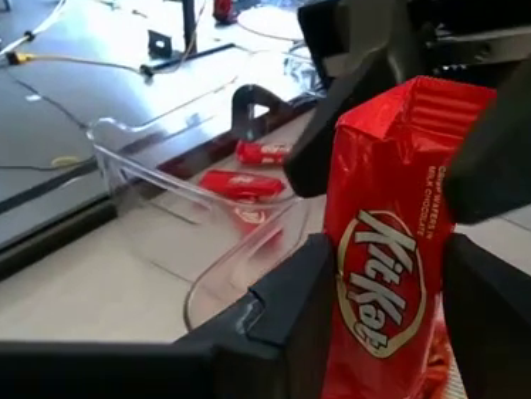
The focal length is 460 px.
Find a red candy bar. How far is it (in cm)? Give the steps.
Location: (236, 185)
Endpoints: (199, 182), (284, 189)
Size in pixels = √((284 − 199)² + (189 − 182)²) = 85 px
Physical size ≈ 8.0 cm
Distance from the camera = focal length × physical size / size in pixels = 460 × 8.0 / 85 = 43.3 cm
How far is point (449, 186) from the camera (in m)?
0.086
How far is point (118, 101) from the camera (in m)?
2.420
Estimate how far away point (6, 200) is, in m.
1.649
